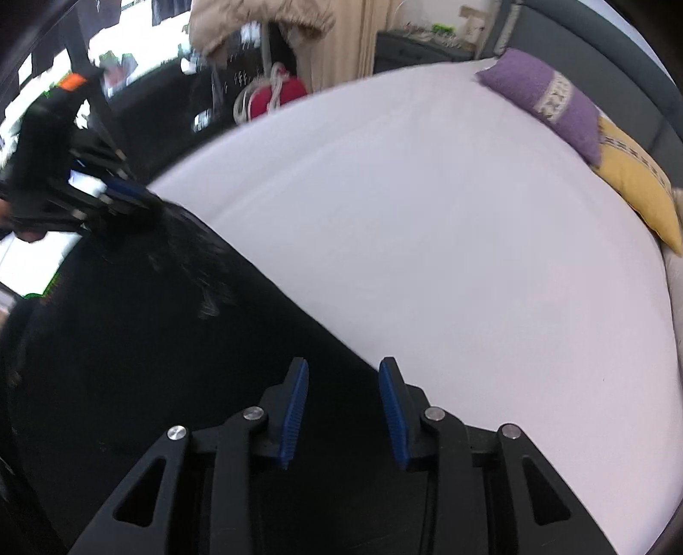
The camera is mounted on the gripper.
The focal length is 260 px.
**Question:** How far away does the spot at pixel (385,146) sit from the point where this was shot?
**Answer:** 311 mm

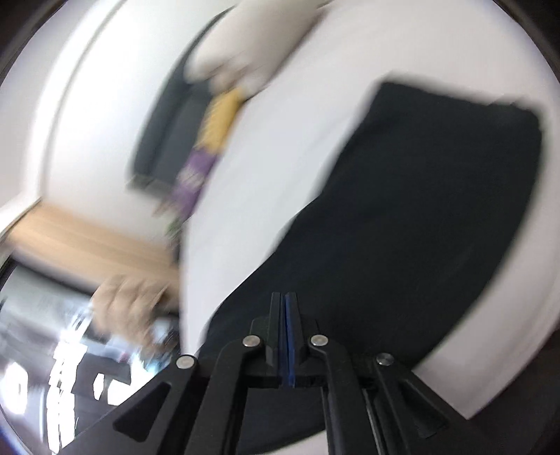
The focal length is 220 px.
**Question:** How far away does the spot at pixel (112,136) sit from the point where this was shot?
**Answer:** 1484 mm

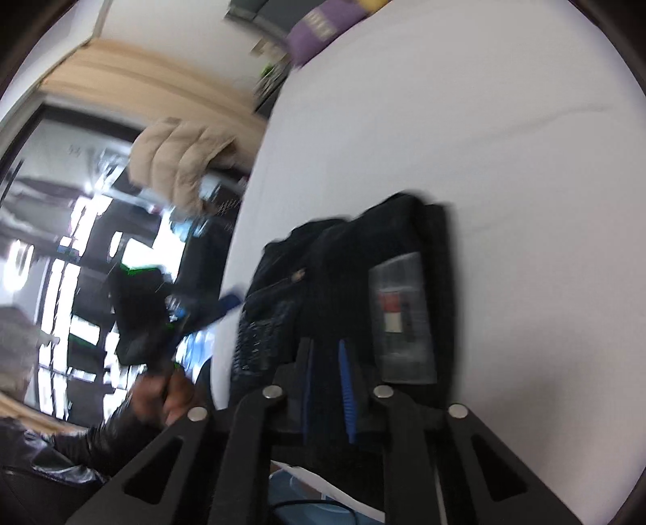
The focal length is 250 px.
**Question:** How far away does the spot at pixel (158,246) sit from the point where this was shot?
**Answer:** 2421 mm

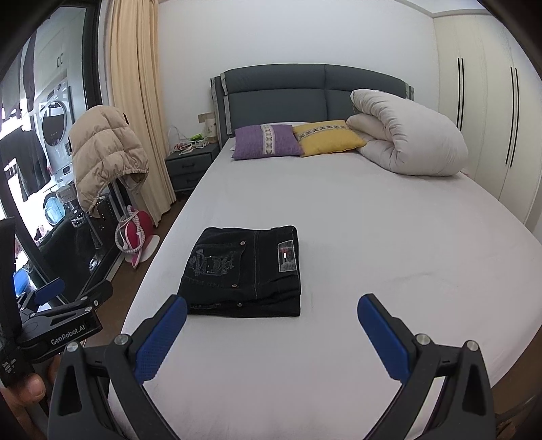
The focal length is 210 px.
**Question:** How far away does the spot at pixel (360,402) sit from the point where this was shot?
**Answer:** 228 mm

